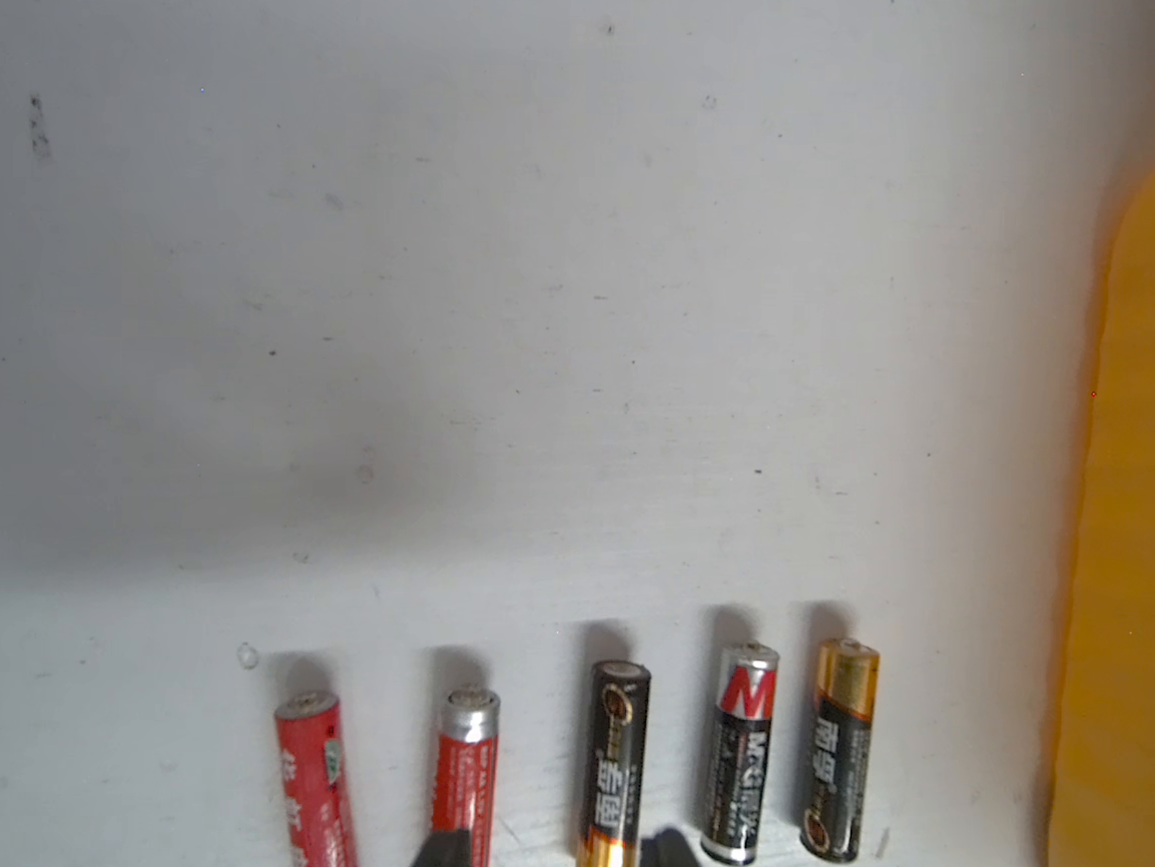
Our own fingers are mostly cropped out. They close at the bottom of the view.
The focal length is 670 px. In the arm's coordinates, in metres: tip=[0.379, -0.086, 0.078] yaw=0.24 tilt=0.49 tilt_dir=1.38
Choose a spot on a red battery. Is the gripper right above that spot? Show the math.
Red battery: at (465, 791)
Spot straight below the gripper: (506, 712)
Gap right in the image: about -0.009 m
Gap up in the image: about -0.014 m
Image right, in the arm's axes = (cos(yaw), sin(yaw)) = (cos(0.24), sin(0.24)) = (0.971, 0.238)
Image up, in the arm's axes = (-sin(yaw), cos(yaw)) = (-0.238, 0.971)
Move = gap right * image right + gap up * image up = -0.009 * (0.971, 0.238) + (-0.014) * (-0.238, 0.971) = (-0.005, -0.016) m
New position = tip + move = (0.379, -0.086) + (-0.005, -0.016) = (0.374, -0.102) m
Distance to move = sqrt((-0.005)^2 + (-0.016)^2) = 0.017 m
Lined up (within 0.02 m)? 0.017 < 0.02, so yes
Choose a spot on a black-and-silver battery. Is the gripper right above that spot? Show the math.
Black-and-silver battery: at (740, 760)
Spot straight below the gripper: (506, 712)
Gap right in the image: about 0.055 m
Gap up in the image: about -0.014 m
Image right, in the arm's axes = (cos(yaw), sin(yaw)) = (cos(0.24), sin(0.24)) = (0.971, 0.238)
Image up, in the arm's axes = (-sin(yaw), cos(yaw)) = (-0.238, 0.971)
Move = gap right * image right + gap up * image up = 0.055 * (0.971, 0.238) + (-0.014) * (-0.238, 0.971) = (0.057, -0.001) m
New position = tip + move = (0.379, -0.086) + (0.057, -0.001) = (0.436, -0.087) m
Distance to move = sqrt(0.057^2 + (-0.001)^2) = 0.057 m
Lined up (within 0.02 m)? 0.057 >= 0.02, so no
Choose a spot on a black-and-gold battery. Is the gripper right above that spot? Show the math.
Black-and-gold battery: at (614, 781)
Spot straight below the gripper: (506, 712)
Gap right in the image: about 0.024 m
Gap up in the image: about -0.015 m
Image right, in the arm's axes = (cos(yaw), sin(yaw)) = (cos(0.24), sin(0.24)) = (0.971, 0.238)
Image up, in the arm's axes = (-sin(yaw), cos(yaw)) = (-0.238, 0.971)
Move = gap right * image right + gap up * image up = 0.024 * (0.971, 0.238) + (-0.015) * (-0.238, 0.971) = (0.027, -0.009) m
New position = tip + move = (0.379, -0.086) + (0.027, -0.009) = (0.406, -0.095) m
Distance to move = sqrt(0.027^2 + (-0.009)^2) = 0.028 m
Lined up (within 0.02 m)? 0.028 >= 0.02, so no
